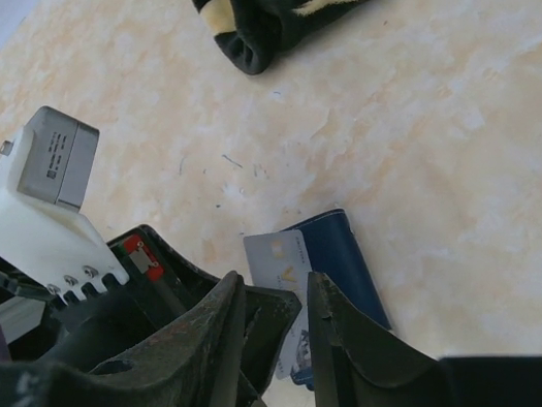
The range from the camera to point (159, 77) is 43.9 cm.
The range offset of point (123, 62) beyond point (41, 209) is 30.7 cm.
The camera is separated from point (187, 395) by 6.6 cm.
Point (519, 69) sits 27.1 cm from the camera.
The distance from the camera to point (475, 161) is 27.6 cm.
